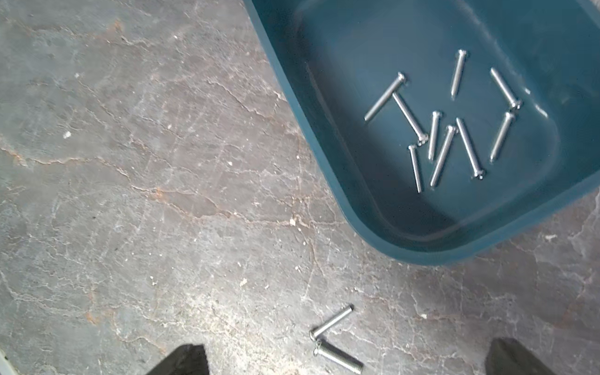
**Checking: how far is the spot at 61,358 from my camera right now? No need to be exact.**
About 11 inches.

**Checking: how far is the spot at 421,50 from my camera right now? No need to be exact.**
About 9 inches.

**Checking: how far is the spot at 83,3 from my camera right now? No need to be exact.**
About 15 inches.

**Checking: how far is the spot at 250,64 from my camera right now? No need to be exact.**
About 11 inches.

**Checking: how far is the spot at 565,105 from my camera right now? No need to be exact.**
About 7 inches.

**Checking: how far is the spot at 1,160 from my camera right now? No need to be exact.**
About 14 inches.

